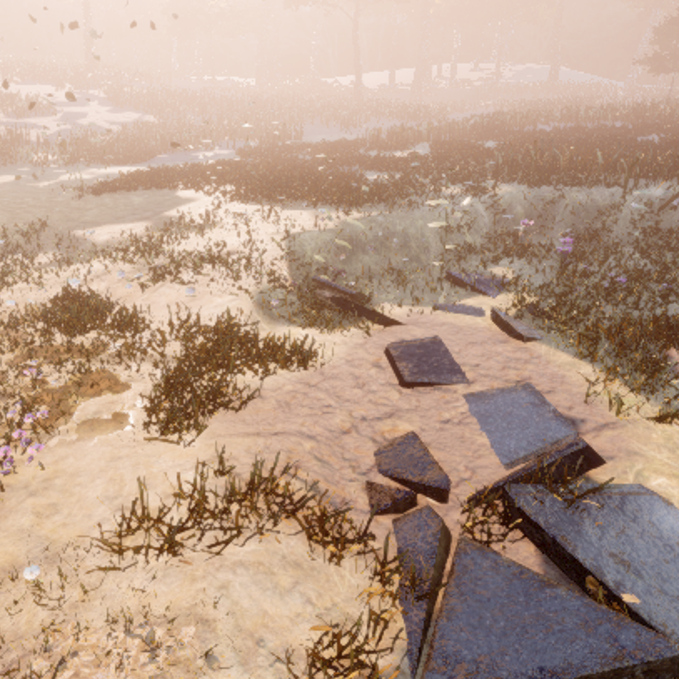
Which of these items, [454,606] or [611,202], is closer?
[454,606]

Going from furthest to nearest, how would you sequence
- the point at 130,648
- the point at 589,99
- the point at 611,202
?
1. the point at 589,99
2. the point at 611,202
3. the point at 130,648

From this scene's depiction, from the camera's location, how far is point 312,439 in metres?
6.82

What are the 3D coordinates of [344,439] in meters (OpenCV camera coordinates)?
(0.03, 1.31, 7.02)

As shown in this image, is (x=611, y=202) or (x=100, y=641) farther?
(x=611, y=202)

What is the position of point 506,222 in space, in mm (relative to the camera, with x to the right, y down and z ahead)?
(4901, -3492, 16530)

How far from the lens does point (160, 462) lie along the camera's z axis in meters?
6.07

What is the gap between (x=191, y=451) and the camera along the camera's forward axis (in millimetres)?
6312

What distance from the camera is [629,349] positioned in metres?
9.15

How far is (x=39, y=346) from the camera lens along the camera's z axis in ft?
28.4

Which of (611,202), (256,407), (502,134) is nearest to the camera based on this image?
(256,407)

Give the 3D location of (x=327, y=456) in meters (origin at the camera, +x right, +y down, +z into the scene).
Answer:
(-0.17, 1.45, 6.62)

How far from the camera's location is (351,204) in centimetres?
1542

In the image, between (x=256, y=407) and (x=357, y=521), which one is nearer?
(x=357, y=521)

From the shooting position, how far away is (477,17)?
73012mm

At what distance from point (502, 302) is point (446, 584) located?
25.0 ft

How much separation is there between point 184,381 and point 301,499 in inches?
109

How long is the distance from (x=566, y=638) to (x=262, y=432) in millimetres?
3912

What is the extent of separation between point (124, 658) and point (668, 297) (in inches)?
444

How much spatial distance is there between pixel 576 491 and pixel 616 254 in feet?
32.2

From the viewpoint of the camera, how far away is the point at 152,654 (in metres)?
3.93

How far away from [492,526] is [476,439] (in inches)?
59.5

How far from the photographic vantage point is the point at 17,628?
4.11 m
